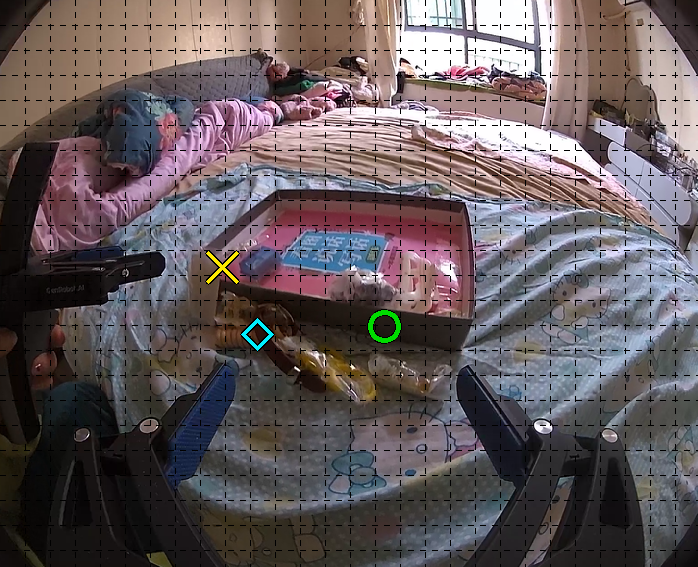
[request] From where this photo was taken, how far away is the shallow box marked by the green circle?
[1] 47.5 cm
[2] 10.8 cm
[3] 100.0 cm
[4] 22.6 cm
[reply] 4
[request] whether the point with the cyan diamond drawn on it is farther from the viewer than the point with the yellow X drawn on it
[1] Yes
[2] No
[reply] 2
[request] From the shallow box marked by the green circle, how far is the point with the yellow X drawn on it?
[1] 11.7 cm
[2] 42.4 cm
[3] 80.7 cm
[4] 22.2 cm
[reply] 4
